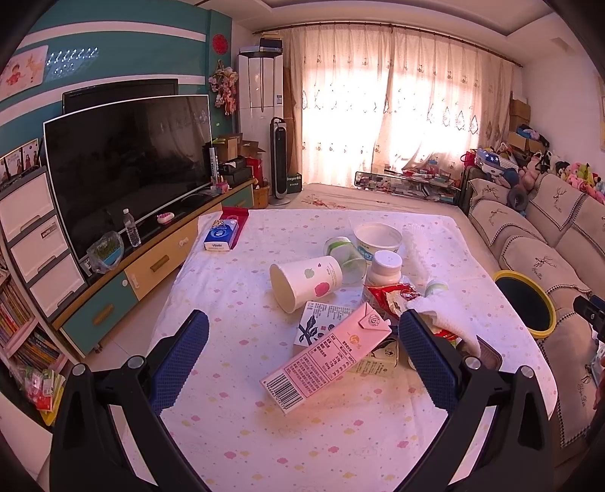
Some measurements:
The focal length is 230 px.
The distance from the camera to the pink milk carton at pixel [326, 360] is 18.0 centimetres.
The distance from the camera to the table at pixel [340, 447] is 16.0 centimetres.
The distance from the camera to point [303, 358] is 18.3 centimetres.
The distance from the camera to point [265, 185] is 247.8 centimetres.
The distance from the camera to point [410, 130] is 232.1 centimetres.
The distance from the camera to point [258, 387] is 21.8 centimetres.
